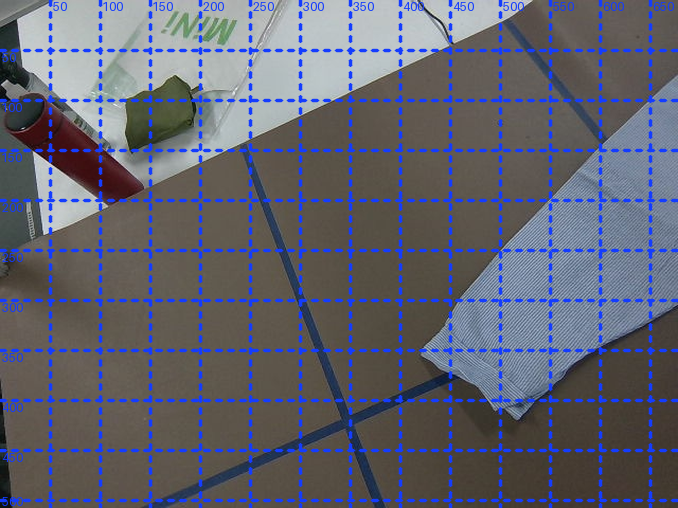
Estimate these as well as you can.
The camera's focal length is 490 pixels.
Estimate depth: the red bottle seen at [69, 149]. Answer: approx. 66.6 centimetres
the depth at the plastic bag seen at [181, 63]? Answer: approx. 90.8 centimetres
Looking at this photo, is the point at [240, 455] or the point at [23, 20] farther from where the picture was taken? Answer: the point at [23, 20]
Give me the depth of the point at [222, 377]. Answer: approx. 56.6 centimetres
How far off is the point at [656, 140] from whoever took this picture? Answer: approx. 56.2 centimetres
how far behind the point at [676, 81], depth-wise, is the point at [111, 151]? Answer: approx. 27.6 centimetres
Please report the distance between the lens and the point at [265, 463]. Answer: approx. 52.1 centimetres
